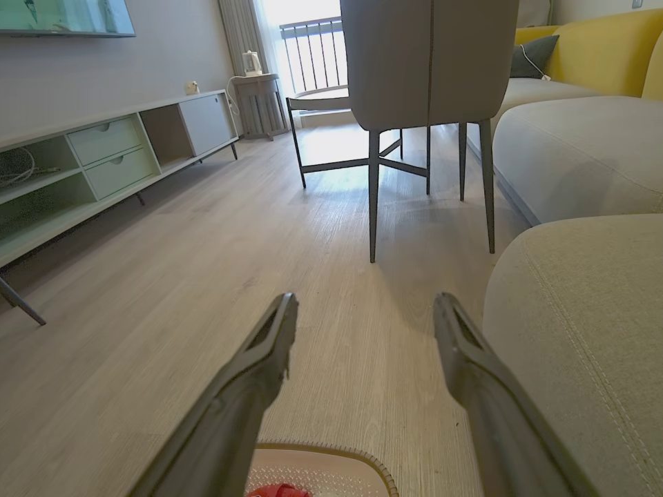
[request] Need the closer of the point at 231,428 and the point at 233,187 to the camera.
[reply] point at 231,428
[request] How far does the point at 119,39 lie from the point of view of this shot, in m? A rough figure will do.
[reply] 2.4
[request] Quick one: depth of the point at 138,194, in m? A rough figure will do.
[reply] 2.3
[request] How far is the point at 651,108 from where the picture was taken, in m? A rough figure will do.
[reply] 0.9
